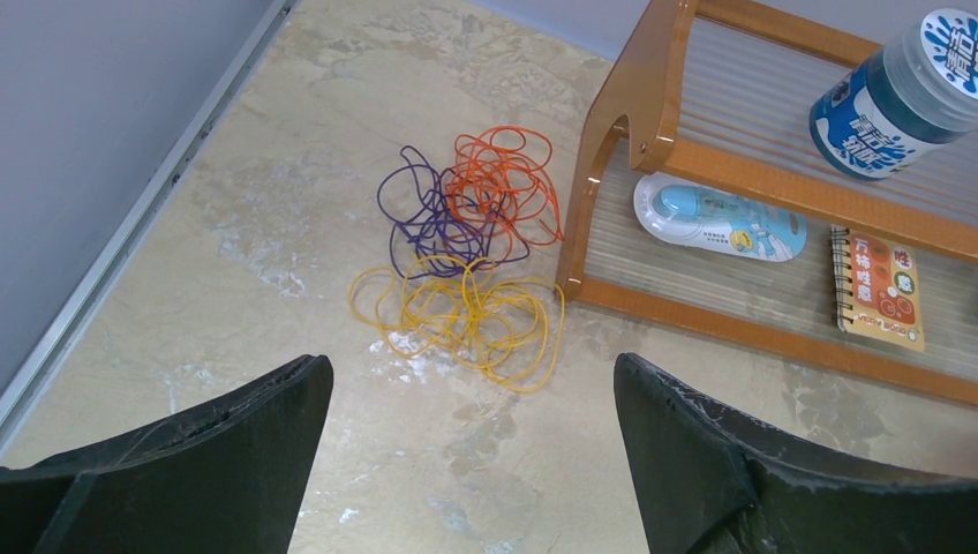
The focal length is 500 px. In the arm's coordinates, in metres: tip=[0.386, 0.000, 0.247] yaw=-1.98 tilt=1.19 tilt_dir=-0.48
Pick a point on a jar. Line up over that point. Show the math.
Jar: at (897, 110)
Spot straight below the gripper: (428, 425)
Error right in the picture ≈ 0.226 m
Error up in the picture ≈ 0.145 m
Picture right, in the arm's axes = (cos(yaw), sin(yaw)) = (cos(-1.98), sin(-1.98)) = (-0.398, -0.917)
Picture up, in the arm's axes = (-sin(yaw), cos(yaw)) = (0.917, -0.398)
Move = error right × picture right + error up × picture up = 0.226 × (-0.398, -0.917) + 0.145 × (0.917, -0.398) = (0.043, -0.265) m
Target = tip + move = (0.386, 0.000) + (0.043, -0.265) = (0.429, -0.265) m
Length of the move = √(0.043² + (-0.265)²) = 0.268 m
Lined up before moving (within 0.02 m)? 0.268 ≥ 0.02, so no
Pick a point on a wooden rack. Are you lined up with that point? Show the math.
Wooden rack: at (667, 124)
Spot straight below the gripper: (428, 425)
Error right in the picture ≈ 0.111 m
Error up in the picture ≈ 0.143 m
Picture right, in the arm's axes = (cos(yaw), sin(yaw)) = (cos(-1.98), sin(-1.98)) = (-0.398, -0.917)
Picture up, in the arm's axes = (-sin(yaw), cos(yaw)) = (0.917, -0.398)
Move = error right × picture right + error up × picture up = 0.111 × (-0.398, -0.917) + 0.143 × (0.917, -0.398) = (0.087, -0.159) m
Target = tip + move = (0.386, 0.000) + (0.087, -0.159) = (0.473, -0.159) m
Length of the move = √(0.087² + (-0.159)²) = 0.181 m
Lined up (within 0.02 m)? 0.181 ≥ 0.02, so no
